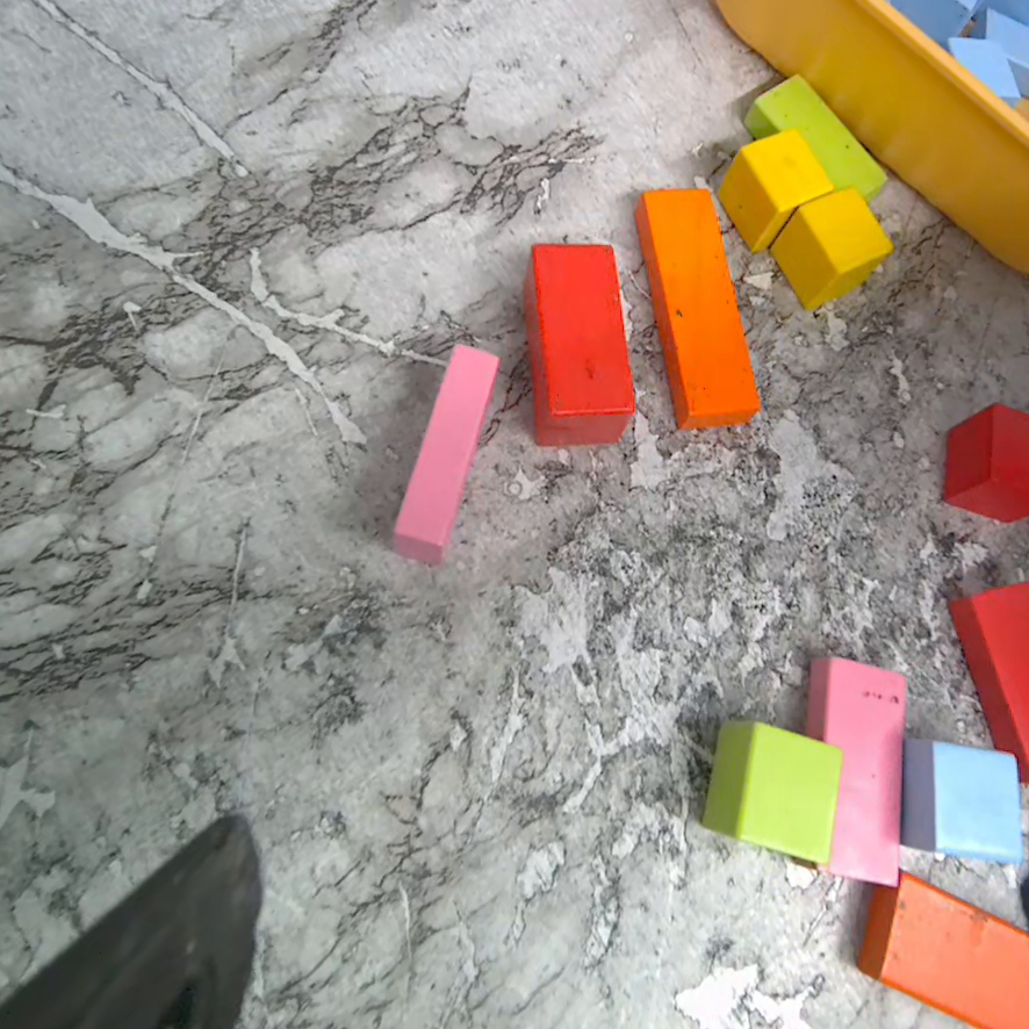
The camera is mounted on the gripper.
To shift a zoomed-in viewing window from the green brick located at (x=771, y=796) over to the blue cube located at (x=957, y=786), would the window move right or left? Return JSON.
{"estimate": "right"}
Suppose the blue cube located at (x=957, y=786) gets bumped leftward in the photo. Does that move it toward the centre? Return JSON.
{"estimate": "yes"}
